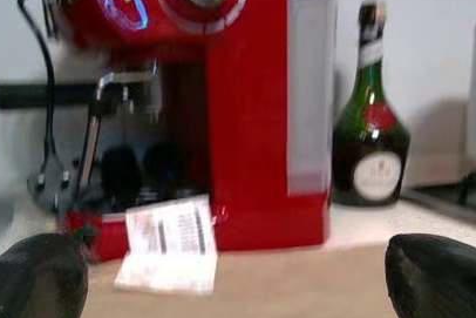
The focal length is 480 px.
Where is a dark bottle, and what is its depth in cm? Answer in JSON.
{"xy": [372, 140], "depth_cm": 54.5}
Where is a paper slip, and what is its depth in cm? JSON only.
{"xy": [170, 257], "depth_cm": 38.9}
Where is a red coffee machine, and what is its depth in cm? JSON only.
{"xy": [210, 15], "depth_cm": 37.5}
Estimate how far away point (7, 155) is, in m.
0.569
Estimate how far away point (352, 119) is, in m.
0.558
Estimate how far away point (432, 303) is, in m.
0.083
